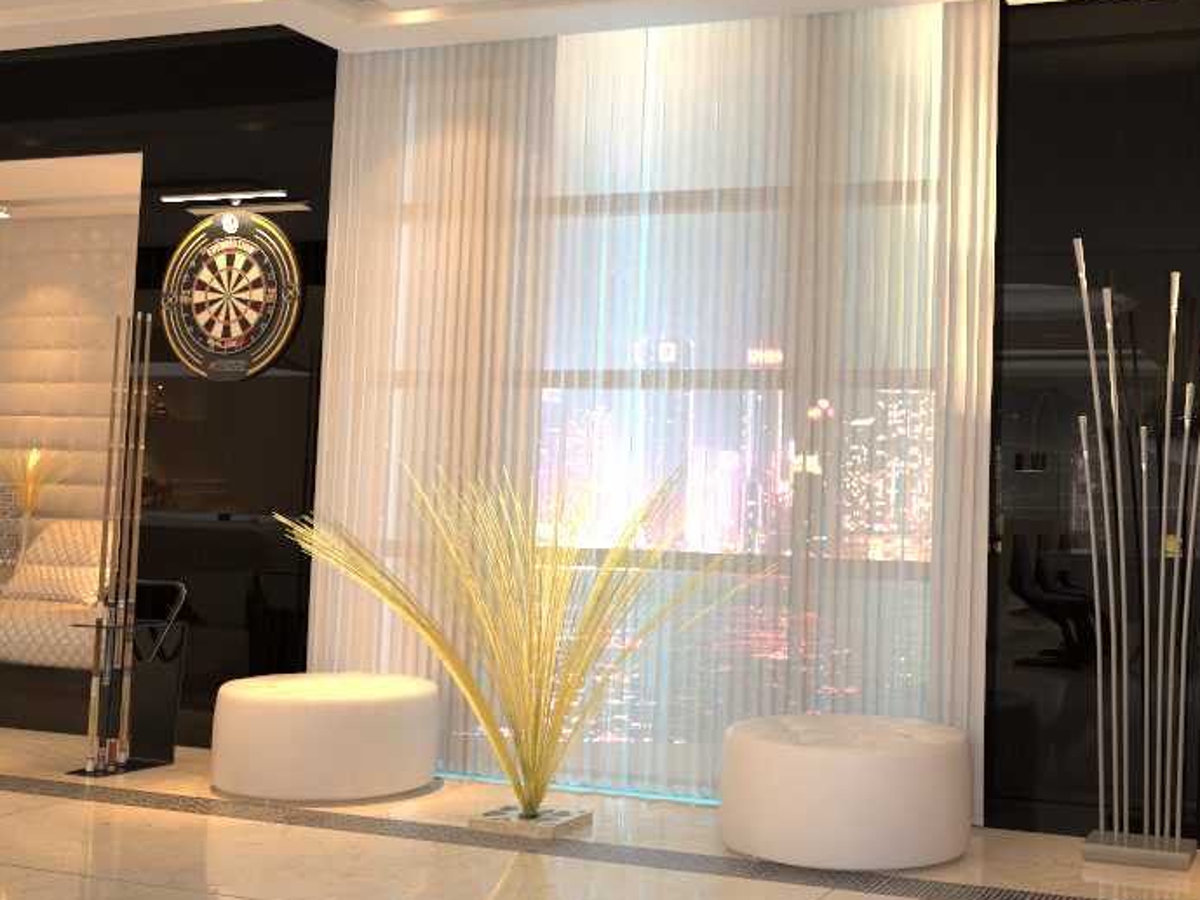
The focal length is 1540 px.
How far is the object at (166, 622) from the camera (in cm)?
552.7
